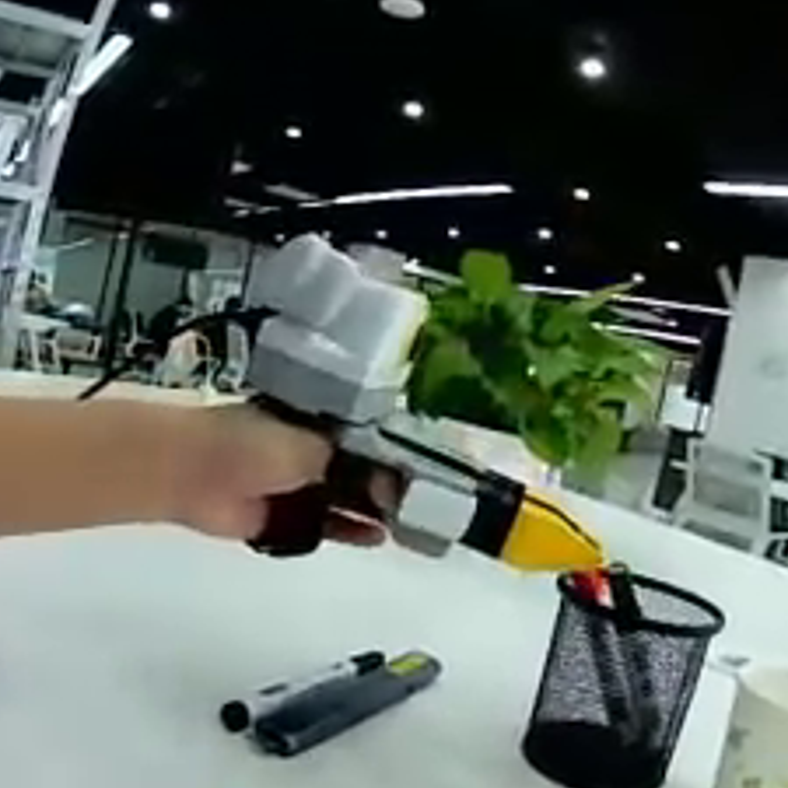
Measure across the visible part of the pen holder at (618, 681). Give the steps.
Real size ≈ 7.2 cm
Edges: (549, 662), (685, 708)
Size in pixels = sqrt((685 - 549)^2 + (708 - 662)^2) = 144 px
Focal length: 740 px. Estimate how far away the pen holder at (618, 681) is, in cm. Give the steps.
Distance from the camera = focal length * real size / size in pixels = 740 * 7.2 / 144 = 37.0 cm
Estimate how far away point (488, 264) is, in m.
0.807
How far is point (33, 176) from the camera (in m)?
1.985
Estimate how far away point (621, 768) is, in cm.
34.2
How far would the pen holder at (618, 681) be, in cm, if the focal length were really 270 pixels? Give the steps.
Distance from the camera = focal length * real size / size in pixels = 270 * 7.2 / 144 = 13.5 cm
